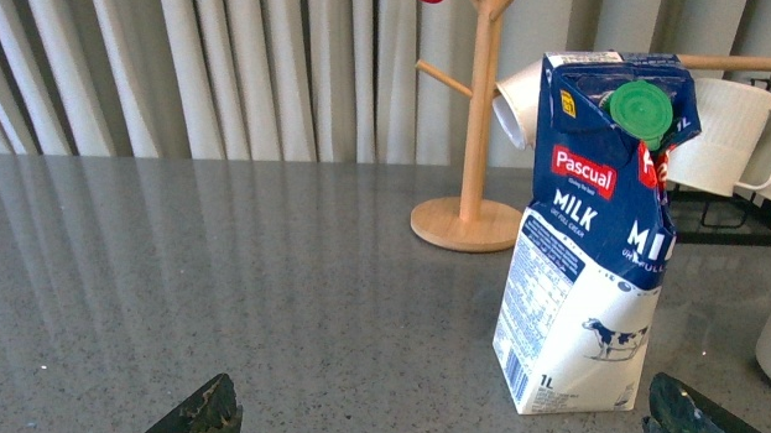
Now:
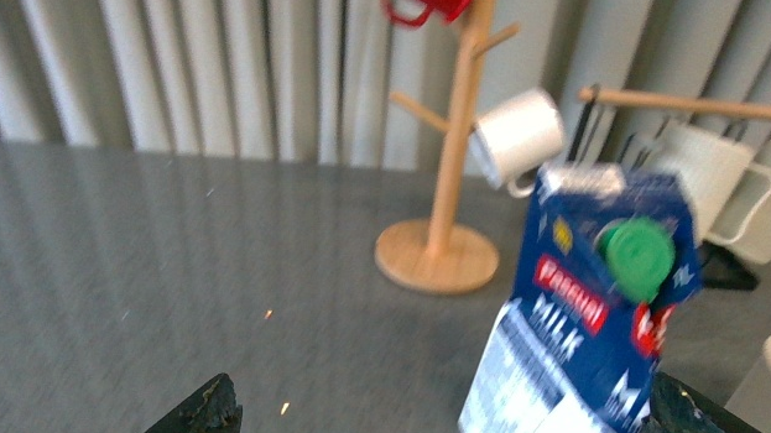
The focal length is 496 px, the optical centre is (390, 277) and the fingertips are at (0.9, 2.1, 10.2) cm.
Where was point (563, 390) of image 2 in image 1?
[583, 261]
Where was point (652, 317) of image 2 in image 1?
[656, 157]
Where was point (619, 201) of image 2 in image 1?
[619, 74]
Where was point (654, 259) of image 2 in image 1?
[654, 113]
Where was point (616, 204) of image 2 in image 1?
[617, 76]
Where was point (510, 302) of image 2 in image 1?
[531, 207]
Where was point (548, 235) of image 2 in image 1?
[558, 113]
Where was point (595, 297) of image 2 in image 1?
[605, 167]
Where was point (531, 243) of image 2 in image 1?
[544, 131]
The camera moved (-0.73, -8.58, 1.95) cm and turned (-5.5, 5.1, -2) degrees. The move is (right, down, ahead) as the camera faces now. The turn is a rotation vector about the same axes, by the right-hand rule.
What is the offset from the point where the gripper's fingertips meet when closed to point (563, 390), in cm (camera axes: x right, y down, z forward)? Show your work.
Same point in image 1: (583, 261)
Lens distortion: small
With the camera's turn undone = (583, 261) rotated by (5.5, -5.1, 2) degrees = (536, 220)
Shift in y = 220 - 390 = -170 px
Pixels from centre = 220 - 277 = -57 px
Depth = (focal length * move down - pixels from centre * move ahead) / shift = (496 * (-8.58) - (-57) * 1.95) / (-170) = (-4255.68 - (-111.15)) / (-170) = -4144.53 / (-170) = 24.4 cm
Right of the camera = (x - centre x) * depth / focal length = (563 - 390) * 24.4 / 496 = 8.5 cm
Down from the camera = (y - centre y) * depth / focal length = (390 - 277) * 24.4 / 496 = 5.6 cm
Offset = (right, down, depth) - fingertips = (8.5, 5.6, 24.4) - (0.9, 2.1, 10.2) = (7.6, 3.5, 14.2) cm
Between the fingers? no
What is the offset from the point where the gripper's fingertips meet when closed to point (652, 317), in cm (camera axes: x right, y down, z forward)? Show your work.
Same point in image 1: (656, 157)
Lens distortion: small
With the camera's turn undone = (656, 157) rotated by (5.5, -5.1, 2) degrees = (612, 120)
Shift in y = 120 - 317 = -197 px
Pixels from centre = 120 - 277 = -157 px
Depth = (focal length * move down - pixels from centre * move ahead) / shift = (496 * (-8.58) - (-157) * 1.95) / (-197) = (-4255.68 - (-306.15)) / (-197) = -3949.53 / (-197) = 20.0 cm
Right of the camera = (x - centre x) * depth / focal length = (652 - 390) * 20.0 / 496 = 10.6 cm
Down from the camera = (y - centre y) * depth / focal length = (317 - 277) * 20.0 / 496 = 1.6 cm
Offset = (right, down, depth) - fingertips = (10.6, 1.6, 20.0) - (0.9, 2.1, 10.2) = (9.7, -0.5, 9.8) cm
Between the fingers? no
